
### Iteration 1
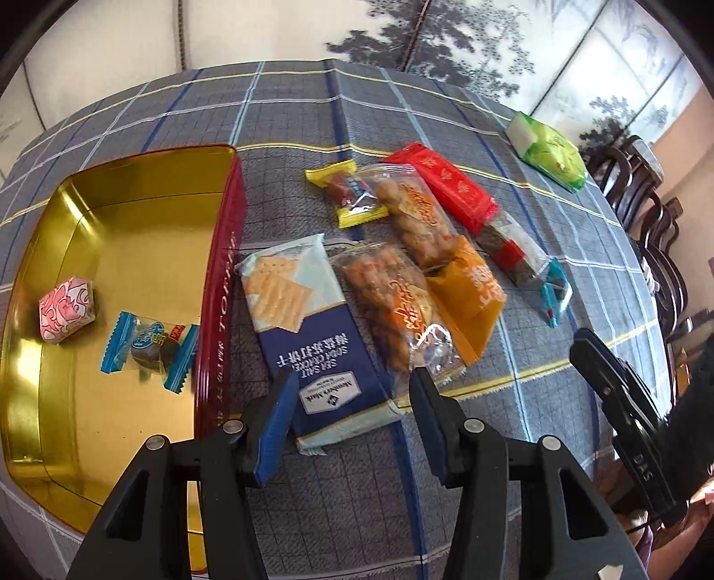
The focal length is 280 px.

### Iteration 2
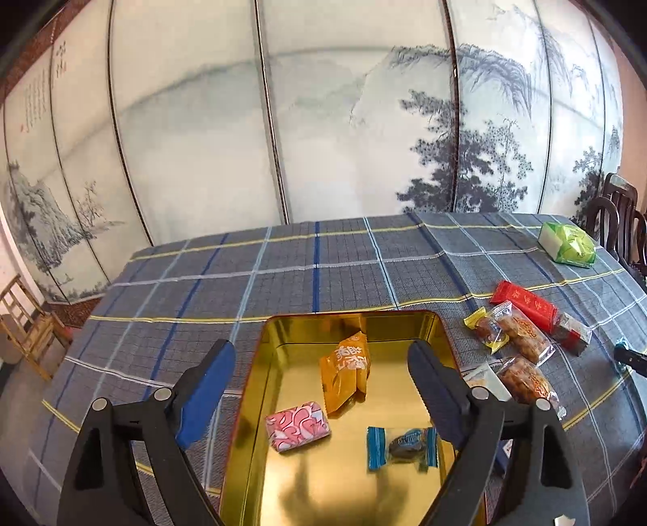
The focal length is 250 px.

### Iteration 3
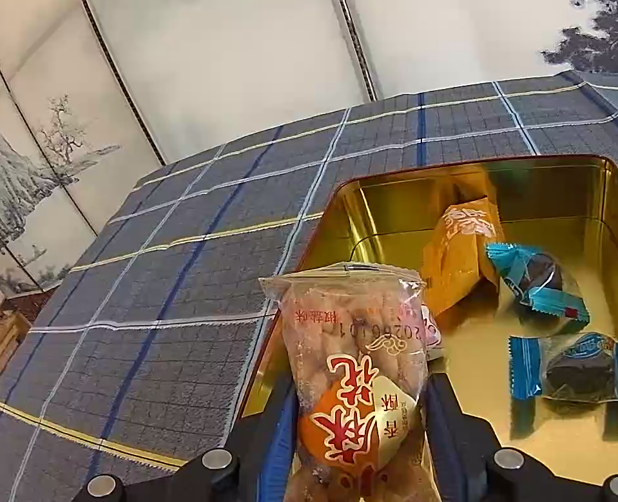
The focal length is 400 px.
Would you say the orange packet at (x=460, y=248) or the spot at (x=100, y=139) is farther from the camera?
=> The spot at (x=100, y=139).
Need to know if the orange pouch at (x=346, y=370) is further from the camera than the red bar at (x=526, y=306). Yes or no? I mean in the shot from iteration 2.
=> No.
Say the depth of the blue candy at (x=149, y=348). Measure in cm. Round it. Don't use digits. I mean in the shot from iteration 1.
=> Eleven centimetres.
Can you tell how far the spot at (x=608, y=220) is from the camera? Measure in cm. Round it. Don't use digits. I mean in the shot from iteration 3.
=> Nineteen centimetres.
